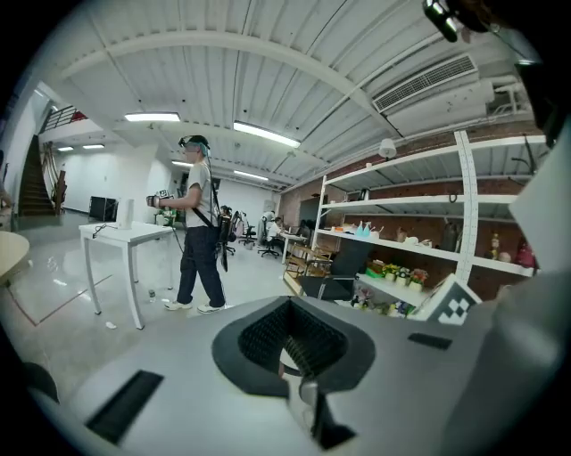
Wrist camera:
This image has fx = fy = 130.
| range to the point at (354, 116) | 168.2 centimeters. |
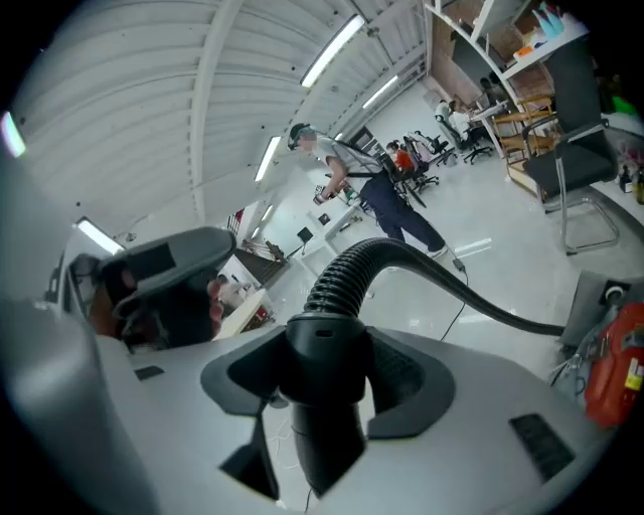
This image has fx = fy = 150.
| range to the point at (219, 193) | 312.6 centimeters. |
